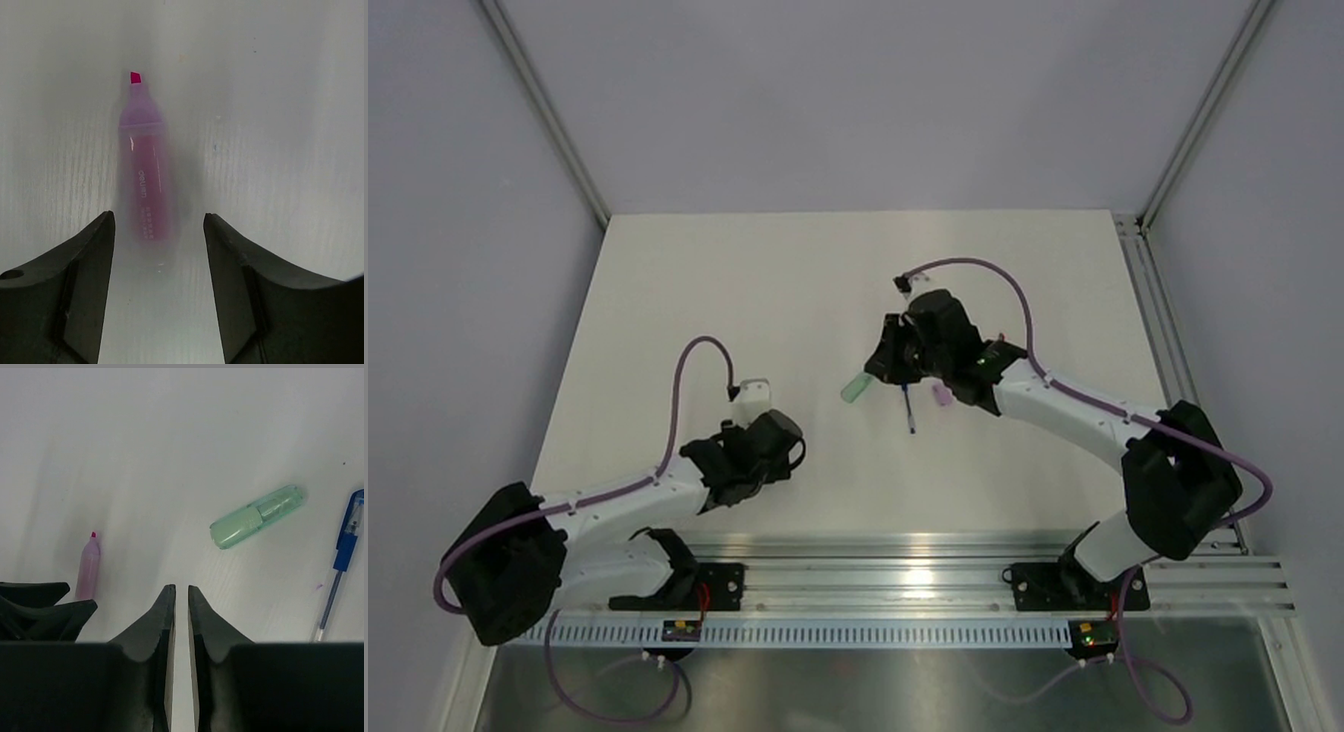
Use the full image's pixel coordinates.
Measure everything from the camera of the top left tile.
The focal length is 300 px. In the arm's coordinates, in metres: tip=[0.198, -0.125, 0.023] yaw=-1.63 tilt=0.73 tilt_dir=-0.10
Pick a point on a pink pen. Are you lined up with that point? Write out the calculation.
Pink pen: at (142, 174)
Going straight down, the gripper lands at: (162, 218)
Offset right in the image ≈ -0.010 m
Offset up in the image ≈ 0.024 m
Image right, in the arm's axes = (cos(yaw), sin(yaw)) = (cos(-1.63), sin(-1.63)) = (-0.059, -0.998)
Image up, in the arm's axes = (-sin(yaw), cos(yaw)) = (0.998, -0.059)
Move = offset right × image right + offset up × image up = -0.010 × (-0.059, -0.998) + 0.024 × (0.998, -0.059) = (0.025, 0.009) m
Goal = tip + move = (0.198, -0.125) + (0.025, 0.009) = (0.223, -0.116) m
Distance to move = √(0.025² + 0.009²) = 0.027 m
Lined up (within 0.02 m)? 0.027 ≥ 0.02, so no
